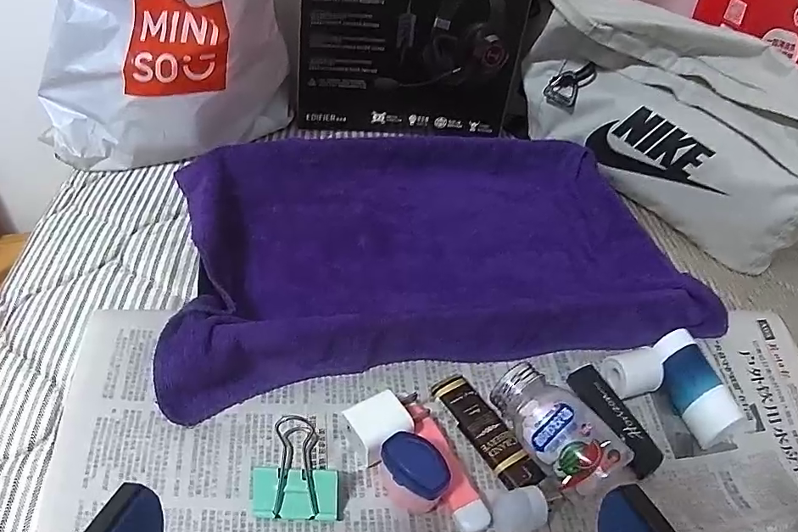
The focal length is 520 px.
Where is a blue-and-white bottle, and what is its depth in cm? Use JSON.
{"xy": [700, 388], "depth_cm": 28.1}
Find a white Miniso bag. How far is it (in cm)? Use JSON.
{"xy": [160, 4], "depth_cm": 31.2}
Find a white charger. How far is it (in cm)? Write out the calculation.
Location: (376, 429)
Opposite edges: (357, 437), (406, 409)
Size in pixels = sqrt((406 - 357)^2 + (437 - 409)^2) = 56 px
Actual size: about 2.8 cm
Depth = focal length * actual size / size in pixels = 520 * 2.8 / 56 = 26.0 cm
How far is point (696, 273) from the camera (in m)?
0.407
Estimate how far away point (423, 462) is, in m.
0.235
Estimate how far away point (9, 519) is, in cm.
21.6
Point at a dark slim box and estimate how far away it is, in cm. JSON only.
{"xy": [488, 434], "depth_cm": 27.5}
